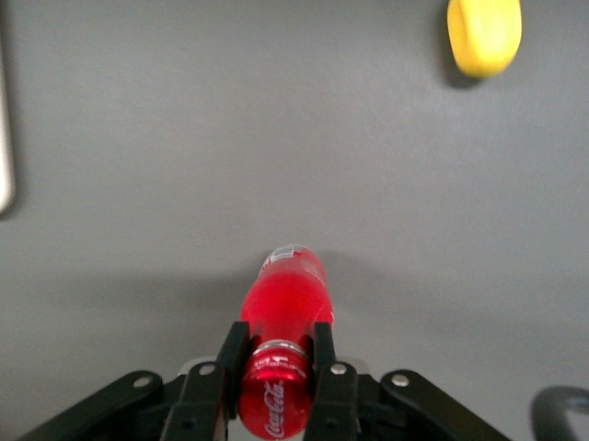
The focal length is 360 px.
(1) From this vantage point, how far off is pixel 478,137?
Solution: 33.2 cm.
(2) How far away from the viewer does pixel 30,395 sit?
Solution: 36.5 cm.
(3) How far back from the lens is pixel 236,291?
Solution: 35.1 cm.
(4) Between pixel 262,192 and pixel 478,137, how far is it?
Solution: 21.0 cm.
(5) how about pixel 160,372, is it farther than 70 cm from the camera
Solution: No.
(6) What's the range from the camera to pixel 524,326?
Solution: 34.7 cm.
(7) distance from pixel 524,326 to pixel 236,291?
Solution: 28.7 cm.
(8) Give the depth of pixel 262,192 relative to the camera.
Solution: 34.1 cm.
